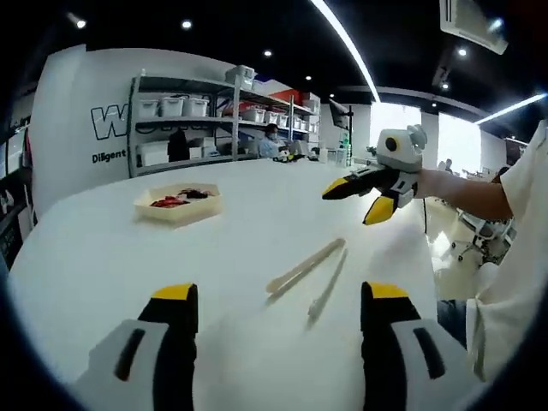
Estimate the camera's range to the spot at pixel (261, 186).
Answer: 58.6 cm
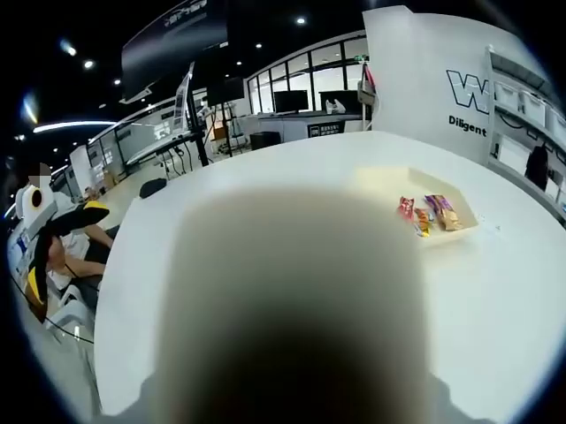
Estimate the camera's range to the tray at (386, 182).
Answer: 30.6 cm
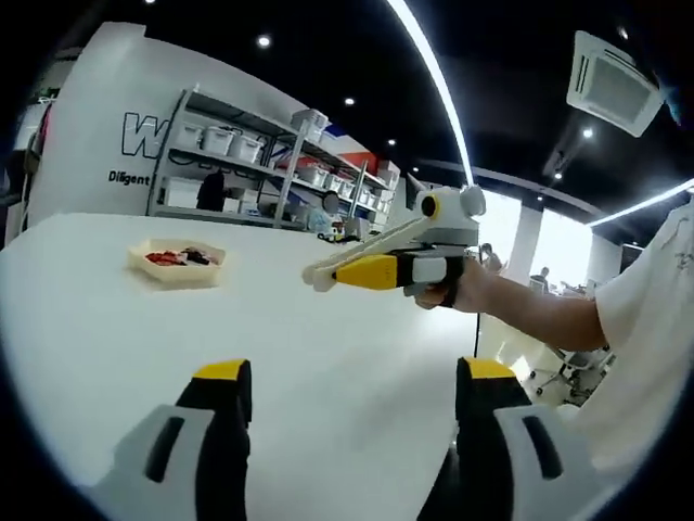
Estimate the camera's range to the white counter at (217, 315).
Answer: 25.8 cm
